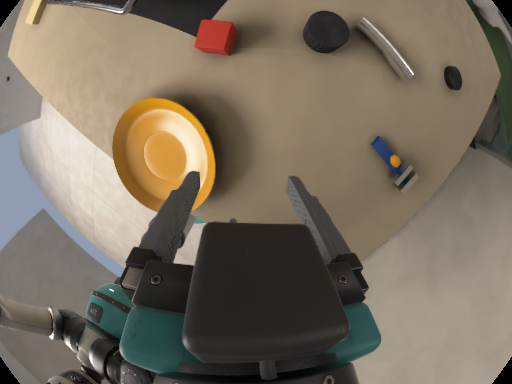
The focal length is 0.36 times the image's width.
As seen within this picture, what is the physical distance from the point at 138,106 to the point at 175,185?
192 millimetres

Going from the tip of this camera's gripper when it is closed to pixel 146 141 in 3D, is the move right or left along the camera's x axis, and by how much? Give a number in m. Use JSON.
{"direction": "left", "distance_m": 0.229}

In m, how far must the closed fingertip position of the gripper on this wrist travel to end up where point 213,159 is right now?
0.172

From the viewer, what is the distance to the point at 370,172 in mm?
346

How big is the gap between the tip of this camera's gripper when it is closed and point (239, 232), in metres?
0.123

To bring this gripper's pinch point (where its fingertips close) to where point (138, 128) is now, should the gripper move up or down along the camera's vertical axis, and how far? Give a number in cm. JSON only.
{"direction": "up", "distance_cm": 12.7}

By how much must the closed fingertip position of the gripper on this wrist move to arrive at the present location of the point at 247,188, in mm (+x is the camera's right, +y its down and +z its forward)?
(-7, 2, 221)

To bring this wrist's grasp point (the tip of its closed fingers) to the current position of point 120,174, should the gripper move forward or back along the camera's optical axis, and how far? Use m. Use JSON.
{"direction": "forward", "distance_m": 0.185}

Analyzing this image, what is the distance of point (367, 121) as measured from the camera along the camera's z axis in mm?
294

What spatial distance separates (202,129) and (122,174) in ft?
0.804

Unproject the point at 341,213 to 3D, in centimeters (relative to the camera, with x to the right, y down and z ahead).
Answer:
(20.4, 5.1, 40.3)

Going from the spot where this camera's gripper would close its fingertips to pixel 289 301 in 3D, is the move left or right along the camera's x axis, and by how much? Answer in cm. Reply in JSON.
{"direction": "right", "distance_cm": 1.7}

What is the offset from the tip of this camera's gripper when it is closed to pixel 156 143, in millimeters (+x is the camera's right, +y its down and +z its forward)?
(-202, -94, 175)

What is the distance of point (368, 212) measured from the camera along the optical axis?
1.299ft

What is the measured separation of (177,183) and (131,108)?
0.637 ft

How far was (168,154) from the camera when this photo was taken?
0.354 meters

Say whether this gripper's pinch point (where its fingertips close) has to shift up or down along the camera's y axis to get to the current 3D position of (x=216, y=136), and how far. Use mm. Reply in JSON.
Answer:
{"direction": "up", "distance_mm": 97}

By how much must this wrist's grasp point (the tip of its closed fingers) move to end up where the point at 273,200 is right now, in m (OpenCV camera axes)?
(0.049, 0.028, 0.231)

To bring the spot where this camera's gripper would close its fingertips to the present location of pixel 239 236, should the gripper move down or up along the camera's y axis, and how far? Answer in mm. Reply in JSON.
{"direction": "down", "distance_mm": 21}

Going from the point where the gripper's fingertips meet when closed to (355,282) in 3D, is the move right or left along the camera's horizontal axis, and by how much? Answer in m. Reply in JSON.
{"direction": "right", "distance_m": 0.049}
